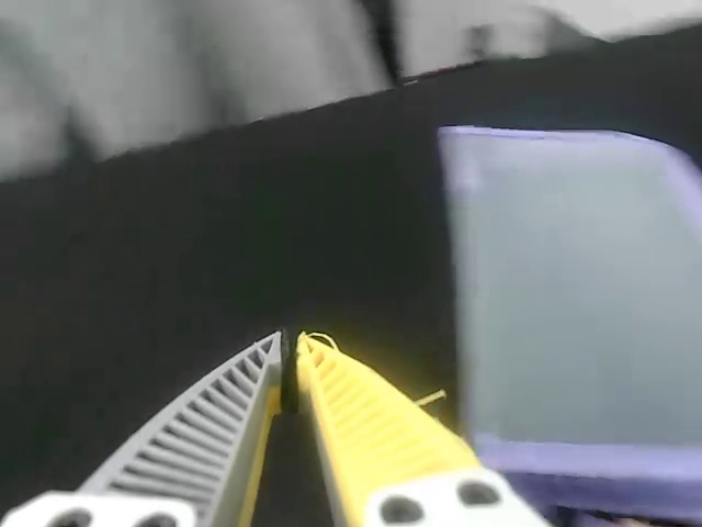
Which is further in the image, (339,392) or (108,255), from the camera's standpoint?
(108,255)

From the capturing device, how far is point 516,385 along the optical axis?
0.720 ft

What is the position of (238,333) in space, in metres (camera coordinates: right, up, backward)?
(-0.052, -0.039, -0.259)

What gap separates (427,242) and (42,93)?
14.41 inches

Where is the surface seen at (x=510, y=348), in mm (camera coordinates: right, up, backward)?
(80, -43, -232)

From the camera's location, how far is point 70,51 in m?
0.426

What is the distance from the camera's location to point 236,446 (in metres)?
0.089

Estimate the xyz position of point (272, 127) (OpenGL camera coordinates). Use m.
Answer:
(-0.051, 0.100, -0.387)

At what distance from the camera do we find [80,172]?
386 millimetres

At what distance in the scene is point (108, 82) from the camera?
1.470ft

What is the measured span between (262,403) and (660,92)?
1.197 feet

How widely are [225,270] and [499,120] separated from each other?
21.5 cm

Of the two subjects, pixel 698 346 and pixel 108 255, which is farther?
pixel 108 255

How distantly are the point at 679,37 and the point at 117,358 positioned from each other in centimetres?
45.7

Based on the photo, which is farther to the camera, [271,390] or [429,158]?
[429,158]

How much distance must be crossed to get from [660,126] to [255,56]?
0.350 m

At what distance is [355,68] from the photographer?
0.536 m

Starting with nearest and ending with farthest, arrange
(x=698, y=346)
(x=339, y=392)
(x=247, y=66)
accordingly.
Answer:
(x=339, y=392)
(x=698, y=346)
(x=247, y=66)

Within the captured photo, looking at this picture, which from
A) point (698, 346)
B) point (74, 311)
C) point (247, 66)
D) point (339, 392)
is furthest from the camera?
point (247, 66)

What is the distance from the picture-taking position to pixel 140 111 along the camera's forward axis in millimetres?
468

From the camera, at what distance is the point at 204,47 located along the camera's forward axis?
0.465m

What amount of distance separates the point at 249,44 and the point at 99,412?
368 mm

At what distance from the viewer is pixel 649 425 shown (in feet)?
0.656
